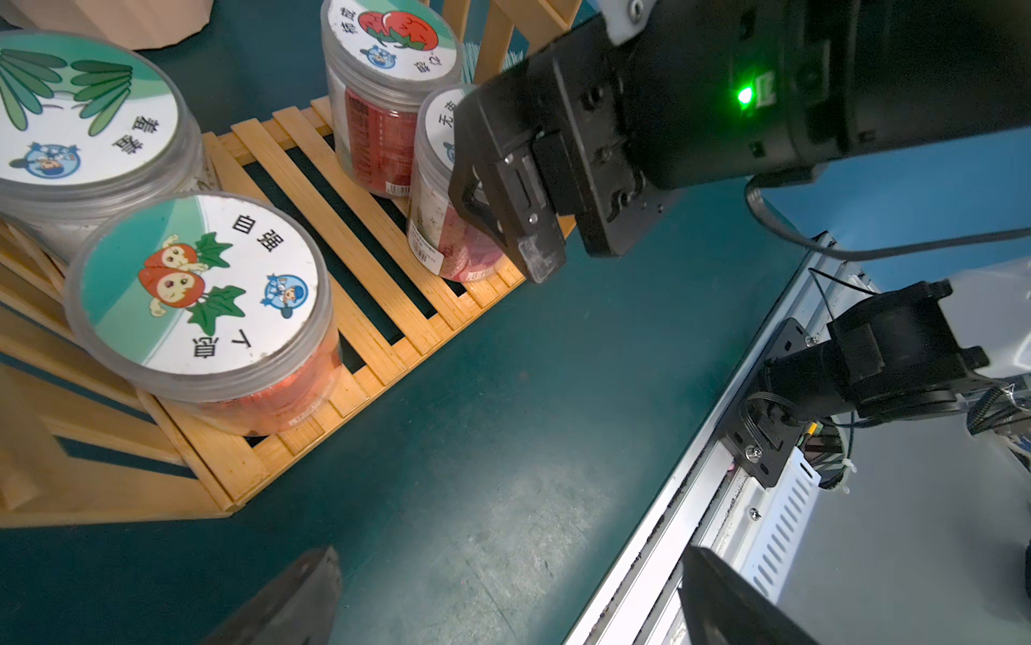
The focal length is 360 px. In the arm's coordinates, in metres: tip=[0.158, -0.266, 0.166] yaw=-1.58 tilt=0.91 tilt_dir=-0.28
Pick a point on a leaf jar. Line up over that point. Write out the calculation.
Leaf jar: pixel (84, 106)
Where the gripper would land: (428, 530)
Error right in the image: about -0.161 m
Error up in the image: about 0.151 m
Image right, in the arm's axes = (cos(yaw), sin(yaw)) = (cos(-1.58), sin(-1.58)) = (-0.009, -1.000)
Image up, in the arm's axes = (-sin(yaw), cos(yaw)) = (1.000, -0.009)
Move = error right * image right + error up * image up = -0.161 * (-0.009, -1.000) + 0.151 * (1.000, -0.009) = (0.152, 0.160) m
New position = tip + move = (0.158, -0.266) + (0.152, 0.160) = (0.310, -0.106) m
Length of the move = sqrt(0.152^2 + 0.160^2) = 0.221 m
Already lined up (within 0.02 m)? 0.221 >= 0.02, so no
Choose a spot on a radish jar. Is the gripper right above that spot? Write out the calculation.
Radish jar: pixel (200, 280)
Where the gripper would land: (428, 530)
Error right in the image: about -0.107 m
Error up in the image: about 0.086 m
Image right, in the arm's axes = (cos(yaw), sin(yaw)) = (cos(-1.58), sin(-1.58)) = (-0.009, -1.000)
Image up, in the arm's axes = (-sin(yaw), cos(yaw)) = (1.000, -0.009)
Move = error right * image right + error up * image up = -0.107 * (-0.009, -1.000) + 0.086 * (1.000, -0.009) = (0.087, 0.106) m
New position = tip + move = (0.158, -0.266) + (0.087, 0.106) = (0.245, -0.160) m
Length of the move = sqrt(0.087^2 + 0.106^2) = 0.137 m
Lined up (within 0.02 m)? 0.137 >= 0.02, so no
